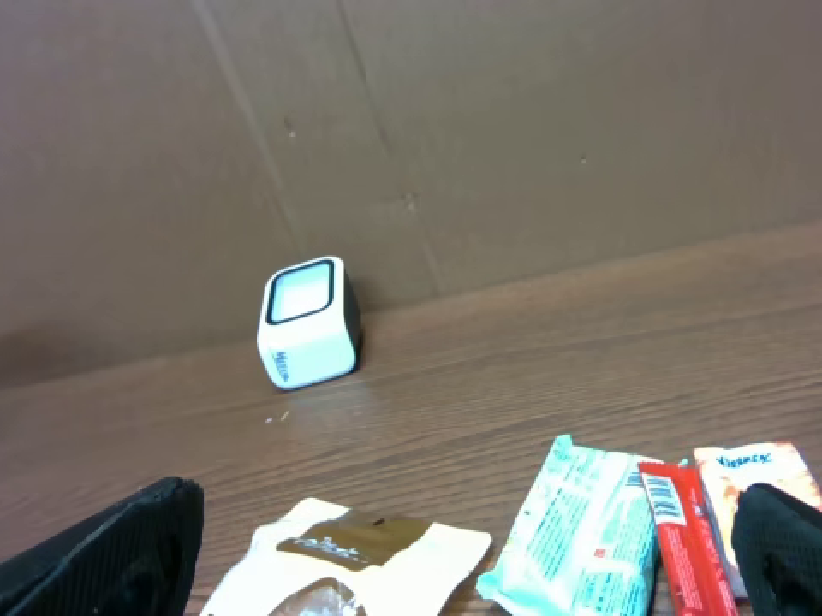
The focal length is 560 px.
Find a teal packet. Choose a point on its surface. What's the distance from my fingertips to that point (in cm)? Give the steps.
Where the fingertips would meet: pixel (470, 509), depth ≈ 9.5 cm
Teal packet: pixel (576, 558), depth ≈ 26.6 cm
Forward = object depth - fingertip depth = 26.6 - 9.5 = 17.1 cm
Right of the fingertips ≈ 5.1 cm
Down from the fingertips ≈ 8.7 cm
Distance = √(forward² + right² + down²) = √(17.1² + 5.1² + 8.7²) = 19.9 cm
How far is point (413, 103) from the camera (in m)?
0.57
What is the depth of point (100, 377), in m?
0.75
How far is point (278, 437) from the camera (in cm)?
48.6
